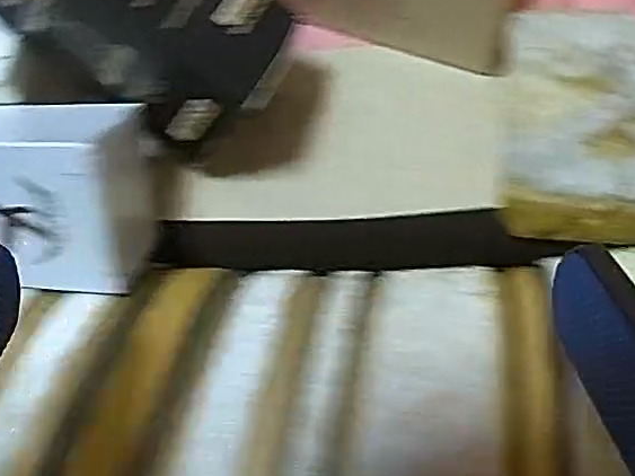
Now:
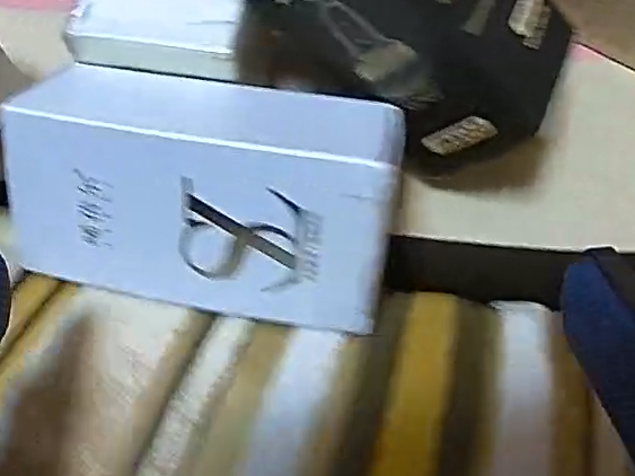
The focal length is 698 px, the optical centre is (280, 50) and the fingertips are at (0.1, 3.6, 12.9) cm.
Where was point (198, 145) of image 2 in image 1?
out of view
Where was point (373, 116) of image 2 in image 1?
[114, 114]
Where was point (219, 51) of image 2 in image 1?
[3, 80]
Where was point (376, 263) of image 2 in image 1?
[106, 230]
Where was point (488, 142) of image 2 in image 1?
[221, 122]
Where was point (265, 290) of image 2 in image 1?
[36, 262]
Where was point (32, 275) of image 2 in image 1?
out of view
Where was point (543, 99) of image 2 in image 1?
[251, 76]
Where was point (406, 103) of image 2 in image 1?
[147, 99]
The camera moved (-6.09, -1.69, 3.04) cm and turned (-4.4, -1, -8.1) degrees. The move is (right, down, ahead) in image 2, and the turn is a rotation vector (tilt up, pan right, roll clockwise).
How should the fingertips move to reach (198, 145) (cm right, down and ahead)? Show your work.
In image 1: out of view, so can't triangulate
Depth ≈ 13.0 cm
Right of the camera = (x - centre x) · depth / focal length = (198 - 280) · 13.0 / 698 = -1.5 cm
Down from the camera = (y - centre y) · depth / focal length = (145 - 50) · 13.0 / 698 = 1.8 cm
From the fingertips = (right, down, depth) - fingertips = (-1.5, 1.8, 13.0) - (0.1, 3.6, 12.9) = (-1.6, -1.8, 0.1) cm
Between the fingers? maybe
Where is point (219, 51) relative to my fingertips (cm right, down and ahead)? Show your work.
In image 1: (3, 80)
Lens distortion: too large to triangulate
Depth ≈ 15.3 cm
Right of the camera = (x - centre x) · depth / focal length = (219 - 280) · 15.3 / 698 = -1.3 cm
Down from the camera = (y - centre y) · depth / focal length = (51 - 50) · 15.3 / 698 = 0.0 cm
From the fingertips = (right, down, depth) - fingertips = (-1.3, 0.0, 15.3) - (0.1, 3.6, 12.9) = (-1.4, -3.6, 2.4) cm
Between the fingers? no
